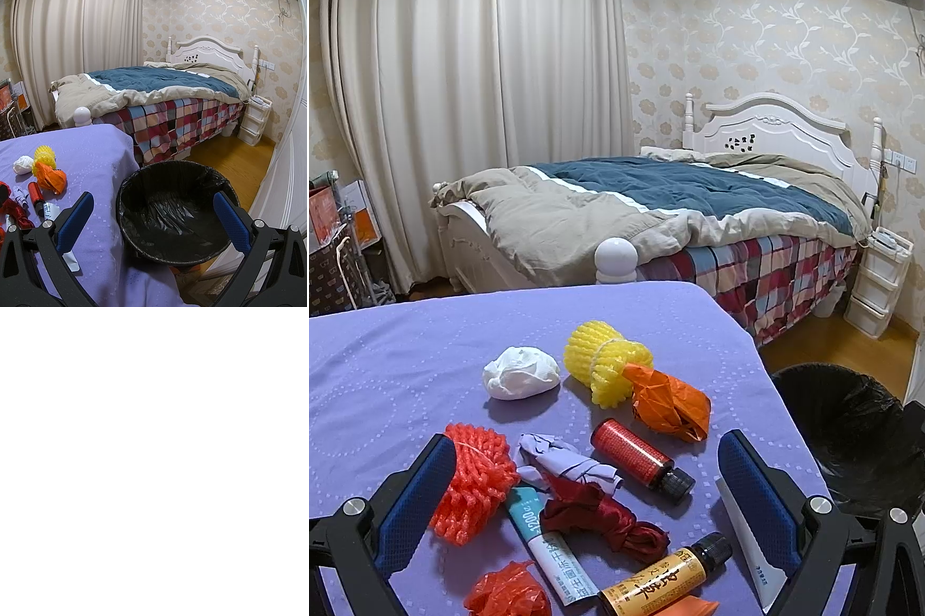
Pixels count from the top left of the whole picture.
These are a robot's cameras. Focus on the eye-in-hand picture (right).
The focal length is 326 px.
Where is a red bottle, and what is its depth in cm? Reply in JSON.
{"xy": [640, 457], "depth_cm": 18.5}
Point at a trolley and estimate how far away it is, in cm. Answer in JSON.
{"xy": [314, 282], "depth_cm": 79.0}
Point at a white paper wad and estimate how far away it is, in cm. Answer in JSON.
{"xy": [521, 379], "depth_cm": 23.5}
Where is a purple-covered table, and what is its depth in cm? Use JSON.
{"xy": [317, 394], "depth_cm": 26.1}
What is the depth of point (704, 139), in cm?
206.5
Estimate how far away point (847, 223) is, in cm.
100.1
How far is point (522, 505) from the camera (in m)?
0.175
